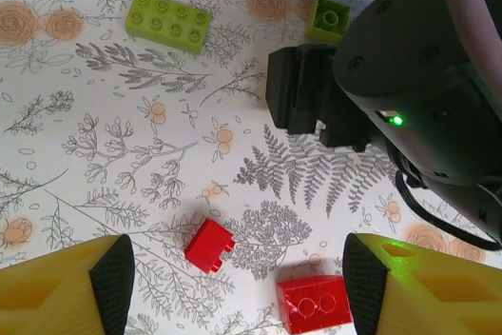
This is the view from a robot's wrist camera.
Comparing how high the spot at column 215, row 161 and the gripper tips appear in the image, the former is higher.
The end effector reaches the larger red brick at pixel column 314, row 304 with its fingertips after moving 5.7 centimetres to the right, 16.6 centimetres down and 11.0 centimetres forward.
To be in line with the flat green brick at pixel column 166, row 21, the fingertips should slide 5.4 centimetres to the left.
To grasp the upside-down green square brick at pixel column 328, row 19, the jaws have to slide right.
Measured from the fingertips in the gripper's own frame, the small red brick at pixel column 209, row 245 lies 1.7 centimetres to the left, 11.9 centimetres down and 12.1 centimetres forward.
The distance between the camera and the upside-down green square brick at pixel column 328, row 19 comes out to 32.5 centimetres.
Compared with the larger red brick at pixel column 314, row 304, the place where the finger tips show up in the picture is higher.
